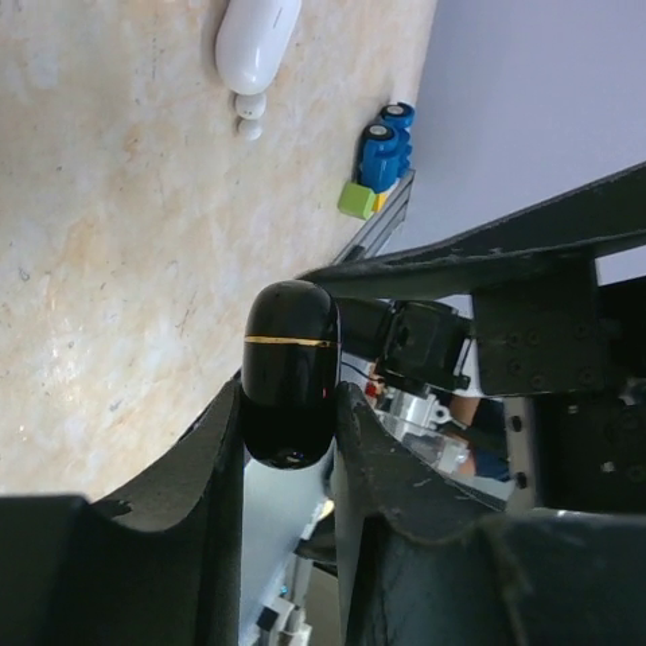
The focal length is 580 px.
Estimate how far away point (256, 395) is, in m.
0.13
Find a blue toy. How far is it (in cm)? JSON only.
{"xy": [384, 155], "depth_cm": 52.9}
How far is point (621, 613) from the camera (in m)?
0.03
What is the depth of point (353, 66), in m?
0.45
